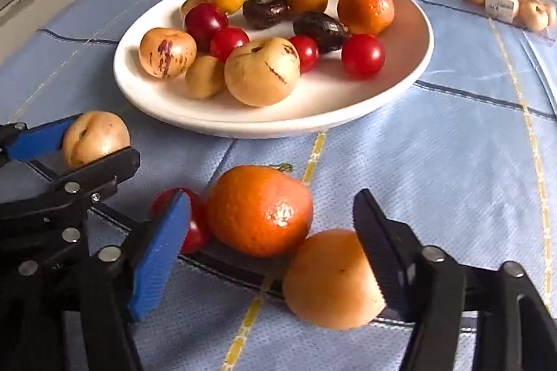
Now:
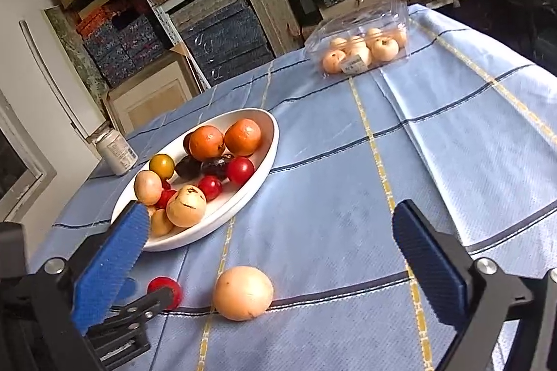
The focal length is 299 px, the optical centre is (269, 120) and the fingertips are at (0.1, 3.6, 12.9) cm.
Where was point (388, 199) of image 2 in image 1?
[543, 210]
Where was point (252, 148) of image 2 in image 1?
[378, 30]
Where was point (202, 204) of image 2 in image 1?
[294, 80]
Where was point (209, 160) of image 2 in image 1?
[311, 16]
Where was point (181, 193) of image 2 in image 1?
[270, 47]
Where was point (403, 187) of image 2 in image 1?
out of view
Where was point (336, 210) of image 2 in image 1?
[488, 189]
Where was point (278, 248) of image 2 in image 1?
[404, 210]
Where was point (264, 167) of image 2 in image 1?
[415, 74]
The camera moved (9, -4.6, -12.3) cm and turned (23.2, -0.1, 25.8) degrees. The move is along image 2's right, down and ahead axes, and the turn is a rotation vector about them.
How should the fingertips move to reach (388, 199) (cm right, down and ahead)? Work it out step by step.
Match in image 1: (543, 210)
Lens distortion: too large to triangulate
Estimated depth ~ 22.7 cm
Right of the camera ~ 9.8 cm
Down from the camera ~ 6.5 cm
Offset = (right, down, depth) - fingertips = (9.8, 6.5, 22.7) - (0.1, 3.6, 12.9) = (9.7, 2.9, 9.8) cm
Between the fingers? no
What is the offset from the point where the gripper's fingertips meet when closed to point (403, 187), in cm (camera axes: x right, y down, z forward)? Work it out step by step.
Match in image 1: out of view, so can't triangulate
Estimated depth ~ 22.8 cm
Right of the camera ~ 11.2 cm
Down from the camera ~ 5.6 cm
Offset = (right, down, depth) - fingertips = (11.2, 5.6, 22.8) - (0.1, 3.6, 12.9) = (11.1, 2.0, 9.9) cm
Between the fingers? no
